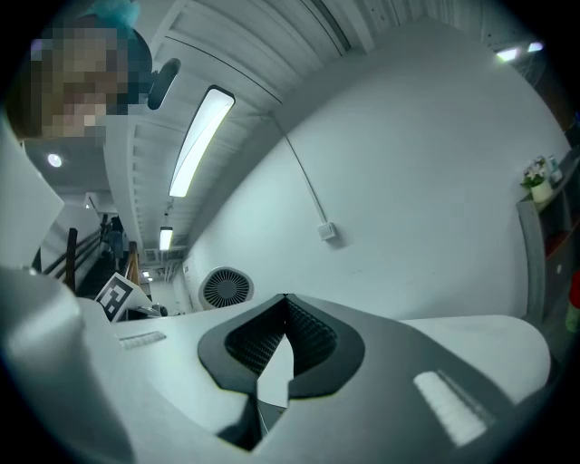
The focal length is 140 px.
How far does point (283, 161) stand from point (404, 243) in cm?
92.3

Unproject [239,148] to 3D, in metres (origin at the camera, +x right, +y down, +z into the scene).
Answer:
(-0.550, -0.910, 1.343)

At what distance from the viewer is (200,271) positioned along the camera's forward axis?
2.274 meters

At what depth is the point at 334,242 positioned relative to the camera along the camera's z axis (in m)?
0.725

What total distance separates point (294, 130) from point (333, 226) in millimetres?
768

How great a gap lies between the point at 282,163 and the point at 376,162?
646mm

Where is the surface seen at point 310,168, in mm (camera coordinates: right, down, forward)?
(133, -392, 817)

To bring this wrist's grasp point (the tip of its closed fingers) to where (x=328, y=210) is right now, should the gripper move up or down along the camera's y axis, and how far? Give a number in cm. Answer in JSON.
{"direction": "up", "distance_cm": 16.1}

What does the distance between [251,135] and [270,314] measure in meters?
1.599

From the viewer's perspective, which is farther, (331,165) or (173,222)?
(173,222)

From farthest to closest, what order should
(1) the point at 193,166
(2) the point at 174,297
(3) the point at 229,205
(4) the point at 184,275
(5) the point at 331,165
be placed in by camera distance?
(2) the point at 174,297 > (4) the point at 184,275 > (3) the point at 229,205 > (1) the point at 193,166 > (5) the point at 331,165

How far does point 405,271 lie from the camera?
49.8 cm

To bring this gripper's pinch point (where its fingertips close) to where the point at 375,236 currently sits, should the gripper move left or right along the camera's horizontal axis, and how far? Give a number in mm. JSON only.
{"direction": "right", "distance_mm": 420}

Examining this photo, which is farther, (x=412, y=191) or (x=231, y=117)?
(x=231, y=117)

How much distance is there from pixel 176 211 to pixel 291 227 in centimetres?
222.9

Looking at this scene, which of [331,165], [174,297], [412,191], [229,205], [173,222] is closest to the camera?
[412,191]

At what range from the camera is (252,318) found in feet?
0.245

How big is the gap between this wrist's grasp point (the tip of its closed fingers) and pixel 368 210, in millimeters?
658

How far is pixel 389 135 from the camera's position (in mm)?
517

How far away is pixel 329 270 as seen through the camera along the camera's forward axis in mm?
743

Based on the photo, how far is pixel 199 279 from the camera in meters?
2.364

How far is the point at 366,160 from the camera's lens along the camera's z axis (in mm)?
605

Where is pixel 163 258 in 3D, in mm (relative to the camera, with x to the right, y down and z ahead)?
(-3787, 867, 3229)

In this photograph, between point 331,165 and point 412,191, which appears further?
point 331,165

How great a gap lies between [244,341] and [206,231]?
235.5 centimetres

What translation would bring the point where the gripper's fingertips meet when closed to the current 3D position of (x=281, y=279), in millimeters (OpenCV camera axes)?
(-51, 313, 870)

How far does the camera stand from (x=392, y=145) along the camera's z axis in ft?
1.683
